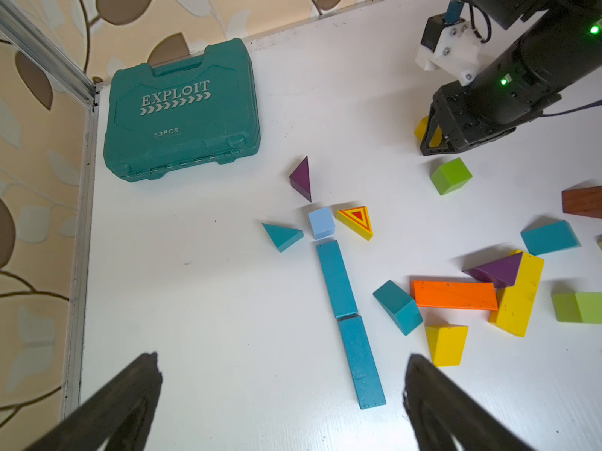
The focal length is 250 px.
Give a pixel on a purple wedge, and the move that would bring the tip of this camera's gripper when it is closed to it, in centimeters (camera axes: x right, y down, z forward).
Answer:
(302, 177), offset (0.8, -11.4, 26.3)

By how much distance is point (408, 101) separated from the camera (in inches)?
16.25

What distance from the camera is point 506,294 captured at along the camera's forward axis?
31.0 centimetres

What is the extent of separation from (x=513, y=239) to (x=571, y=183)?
0.350 feet

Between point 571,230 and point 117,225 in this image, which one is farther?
point 117,225

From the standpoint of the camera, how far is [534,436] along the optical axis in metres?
0.28

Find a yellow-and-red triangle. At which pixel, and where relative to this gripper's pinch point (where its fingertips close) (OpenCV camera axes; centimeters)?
(356, 220), offset (7.8, -5.6, 23.9)

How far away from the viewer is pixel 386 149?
0.39 m

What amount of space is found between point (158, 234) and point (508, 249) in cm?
48.7

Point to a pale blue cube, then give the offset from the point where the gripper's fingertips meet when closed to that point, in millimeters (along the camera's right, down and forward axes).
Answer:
(323, 222), offset (35, -54, 240)

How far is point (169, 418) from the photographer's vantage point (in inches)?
12.14

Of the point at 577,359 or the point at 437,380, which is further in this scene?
the point at 577,359

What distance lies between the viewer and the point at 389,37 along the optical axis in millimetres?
453

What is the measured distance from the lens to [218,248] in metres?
0.37

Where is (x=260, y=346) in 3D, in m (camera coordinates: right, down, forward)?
(-0.054, 0.147, 0.325)

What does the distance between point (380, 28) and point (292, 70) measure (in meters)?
0.17

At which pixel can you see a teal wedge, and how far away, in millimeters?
(283, 235), 335 millimeters

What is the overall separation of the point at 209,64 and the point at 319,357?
1.459 ft

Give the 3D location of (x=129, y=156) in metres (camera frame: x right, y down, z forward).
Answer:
(-0.262, -0.098, 0.364)

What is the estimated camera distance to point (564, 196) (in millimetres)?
350

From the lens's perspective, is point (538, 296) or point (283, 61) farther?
point (283, 61)
